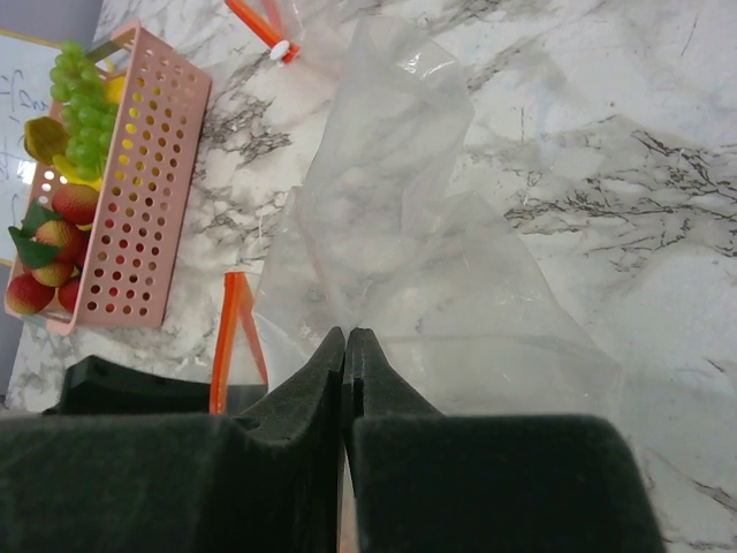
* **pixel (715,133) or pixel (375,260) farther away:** Pixel (375,260)
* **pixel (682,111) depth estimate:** 20.9 cm
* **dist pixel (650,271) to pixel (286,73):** 33.2 cm
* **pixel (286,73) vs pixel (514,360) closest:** Pixel (514,360)
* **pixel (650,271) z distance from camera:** 20.6 cm
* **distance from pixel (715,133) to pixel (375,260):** 19.1 cm
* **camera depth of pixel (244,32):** 45.2 cm
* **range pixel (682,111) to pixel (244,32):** 40.2 cm
